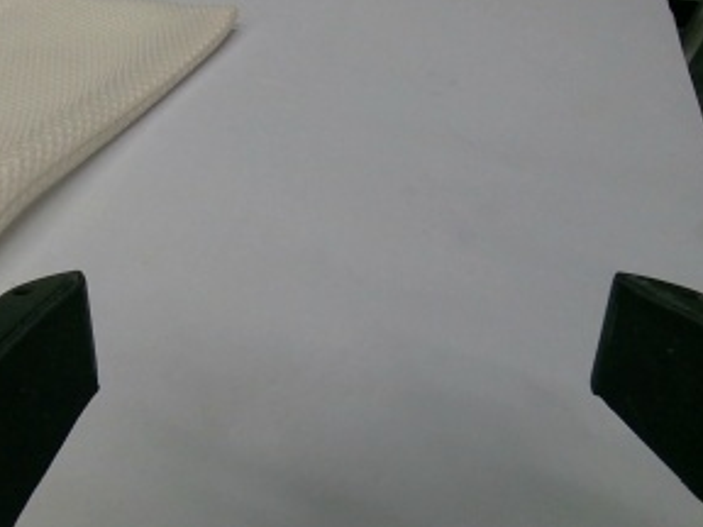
I'd like to know the distance between the spot at pixel (374, 403) and the spot at pixel (306, 15).
A: 1047 mm
B: 248 mm
C: 510 mm
B
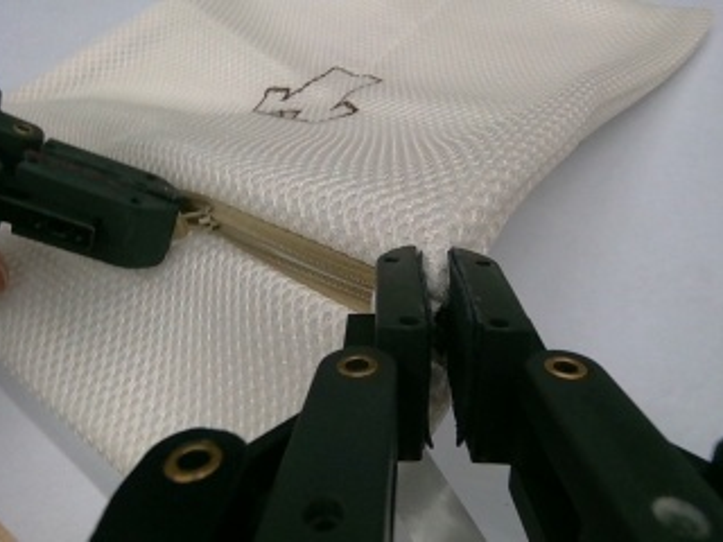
I'd like to know the distance between the spot at pixel (590, 100) and the spot at pixel (597, 240).
A: 16 mm
B: 30 mm
C: 98 mm
D: 54 mm
D
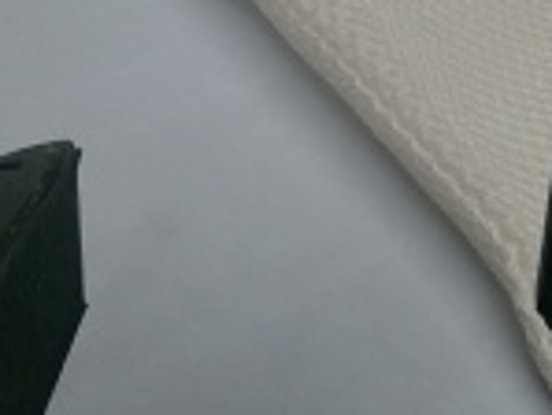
I'd like to know the distance between the spot at pixel (501, 53) and the spot at pixel (175, 213).
A: 48 mm
B: 25 mm
C: 177 mm
D: 93 mm
D
